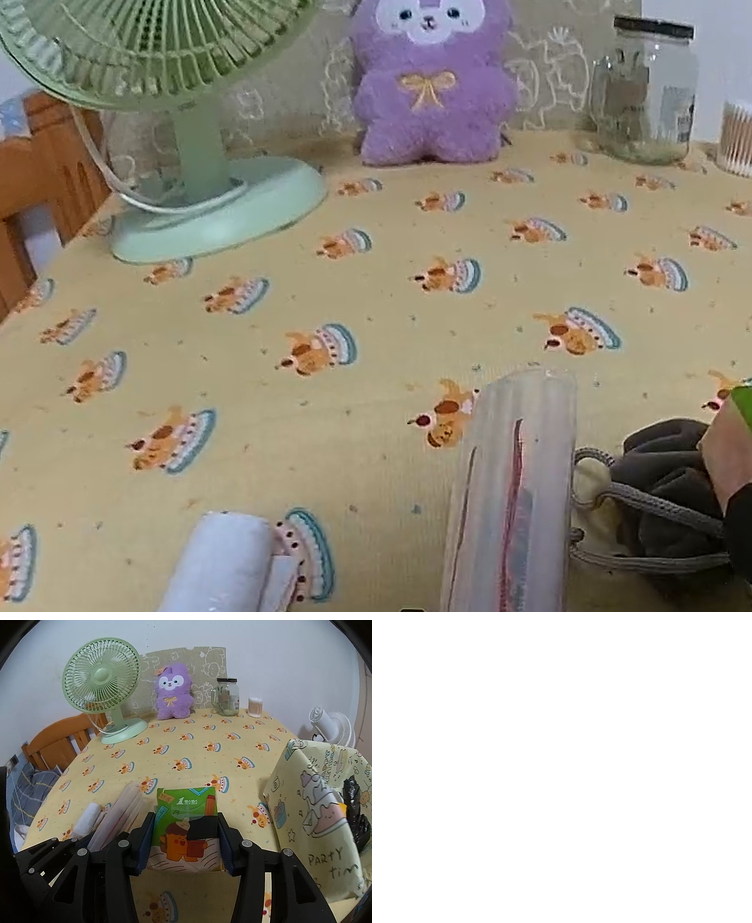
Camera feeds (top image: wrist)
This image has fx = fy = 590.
- Find the real distance, not the image one, between the yellow cake-print tablecloth at (378, 401) and the spot at pixel (359, 483). Report lengths in m. Answer in JSON.
- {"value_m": 0.043}
- Along the optical axis, what's the offset from the spot at pixel (510, 501) to the dark grey drawstring pouch at (664, 507) (m)? Answer in JSON.
- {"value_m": 0.029}
- Would you say the yellow cake-print tablecloth at (378, 401) is behind the spot at pixel (482, 436), depth-wise, from the camera's view? Answer in JSON.
- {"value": true}
- Any idea how far the dark grey drawstring pouch at (664, 507) is from the spot at pixel (18, 576) (m)? Answer in JSON.
- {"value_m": 0.219}
